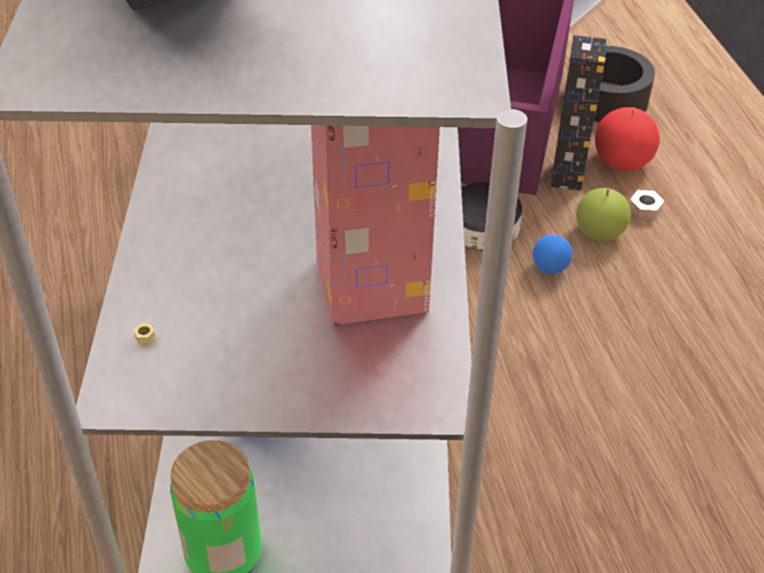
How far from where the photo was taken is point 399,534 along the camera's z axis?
3.208 feet

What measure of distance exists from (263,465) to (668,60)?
84.3cm

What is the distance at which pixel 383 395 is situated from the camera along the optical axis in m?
0.757

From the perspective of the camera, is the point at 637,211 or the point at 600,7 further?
the point at 600,7

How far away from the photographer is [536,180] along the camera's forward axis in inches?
51.05

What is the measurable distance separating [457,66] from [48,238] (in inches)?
31.09

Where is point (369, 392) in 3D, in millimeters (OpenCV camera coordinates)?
(-9, 73, 758)

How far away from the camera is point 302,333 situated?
31.35 inches

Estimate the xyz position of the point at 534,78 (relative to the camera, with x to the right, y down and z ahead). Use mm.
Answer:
(202, -276, 1475)

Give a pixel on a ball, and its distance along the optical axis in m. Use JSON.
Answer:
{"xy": [552, 254], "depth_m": 1.188}

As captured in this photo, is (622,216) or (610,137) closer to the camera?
(622,216)

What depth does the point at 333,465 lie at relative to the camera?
102.9 cm

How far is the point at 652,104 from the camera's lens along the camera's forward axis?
1.442 metres

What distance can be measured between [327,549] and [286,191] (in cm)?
31.4

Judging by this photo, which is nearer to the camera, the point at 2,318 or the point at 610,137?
the point at 2,318

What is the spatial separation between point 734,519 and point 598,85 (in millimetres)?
485

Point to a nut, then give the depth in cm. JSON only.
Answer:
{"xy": [142, 329], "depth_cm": 79.3}

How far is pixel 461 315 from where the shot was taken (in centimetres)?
81.0

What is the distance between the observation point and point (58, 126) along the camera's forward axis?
4.580 feet
